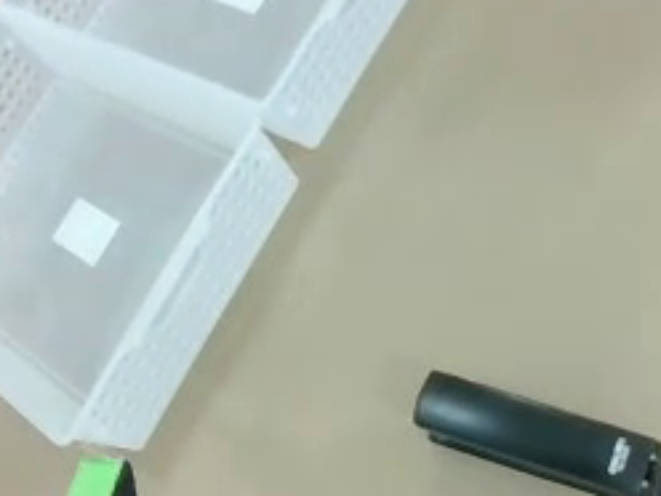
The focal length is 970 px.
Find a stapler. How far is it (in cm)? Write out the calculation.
Pixel: (542, 444)
Edge pixels: (526, 474), (548, 405)
Size in pixels = √((548 − 526)² + (474 − 405)²) = 72 px
Physical size ≈ 3.3 cm
Depth = focal length × physical size ÷ size in pixels = 970 × 3.3 ÷ 72 = 44.5 cm
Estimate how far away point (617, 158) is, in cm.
51.6
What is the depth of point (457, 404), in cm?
44.7
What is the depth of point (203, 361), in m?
0.565
